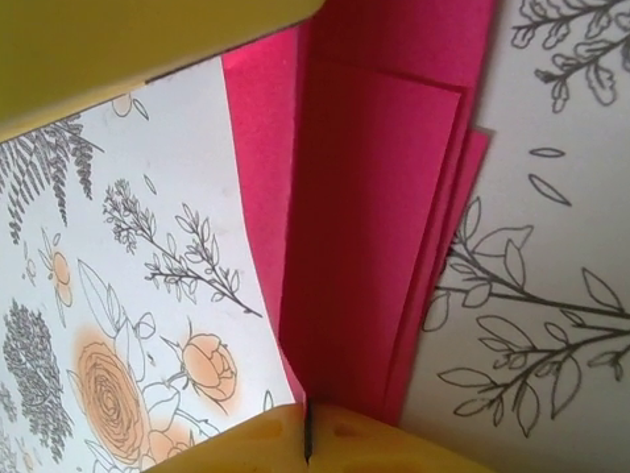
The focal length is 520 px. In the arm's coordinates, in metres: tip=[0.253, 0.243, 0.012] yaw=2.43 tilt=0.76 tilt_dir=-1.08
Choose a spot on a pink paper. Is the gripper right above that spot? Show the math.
Pink paper: pixel (374, 131)
Spot straight below the gripper: (320, 420)
Error right in the image ≈ 0.015 m
Error up in the image ≈ 0.054 m
Image right, in the arm's axes = (cos(yaw), sin(yaw)) = (cos(2.43), sin(2.43)) = (-0.757, 0.653)
Image up, in the arm's axes = (-sin(yaw), cos(yaw)) = (-0.653, -0.757)
Move = error right * image right + error up * image up = 0.015 * (-0.757, 0.653) + 0.054 * (-0.653, -0.757) = (-0.047, -0.031) m
Goal = tip + move = (0.253, 0.243) + (-0.047, -0.031) = (0.206, 0.212) m
Distance to move = sqrt((-0.047)^2 + (-0.031)^2) = 0.056 m
Lined up (within 0.02 m)? 0.056 >= 0.02, so no
